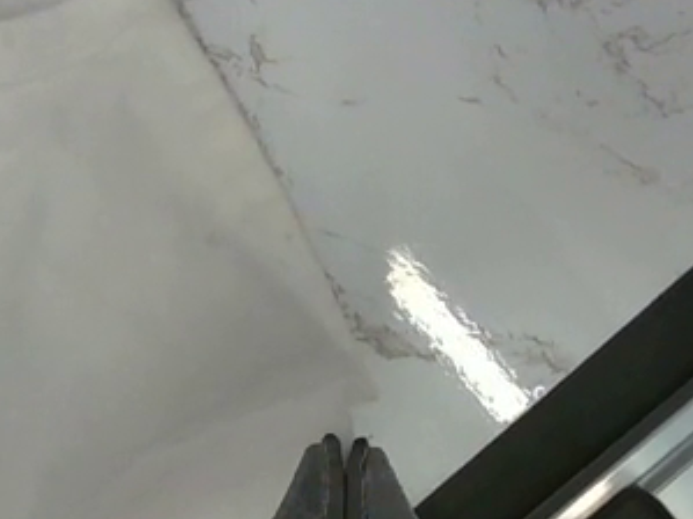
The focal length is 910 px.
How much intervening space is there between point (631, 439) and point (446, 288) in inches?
3.80

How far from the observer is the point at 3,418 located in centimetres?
35.0

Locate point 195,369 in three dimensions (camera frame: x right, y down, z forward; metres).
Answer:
(-0.058, 0.043, 0.351)

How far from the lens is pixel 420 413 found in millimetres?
351

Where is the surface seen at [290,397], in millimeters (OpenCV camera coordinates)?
(-22, 54, 351)

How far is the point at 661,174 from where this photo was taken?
0.351 m

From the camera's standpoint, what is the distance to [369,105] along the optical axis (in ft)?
1.152

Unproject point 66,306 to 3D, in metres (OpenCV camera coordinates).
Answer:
(-0.108, 0.019, 0.350)

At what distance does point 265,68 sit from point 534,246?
12.3cm

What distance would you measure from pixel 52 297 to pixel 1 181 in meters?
0.048

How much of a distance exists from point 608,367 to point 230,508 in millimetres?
159

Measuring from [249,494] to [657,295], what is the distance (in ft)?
0.582

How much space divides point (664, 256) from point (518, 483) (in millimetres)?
106

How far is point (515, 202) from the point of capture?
1.152 feet

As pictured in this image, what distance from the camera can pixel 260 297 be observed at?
35.1 centimetres

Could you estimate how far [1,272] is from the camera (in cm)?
35.0

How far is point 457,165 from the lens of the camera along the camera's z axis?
1.152ft

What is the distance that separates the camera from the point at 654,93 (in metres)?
0.351
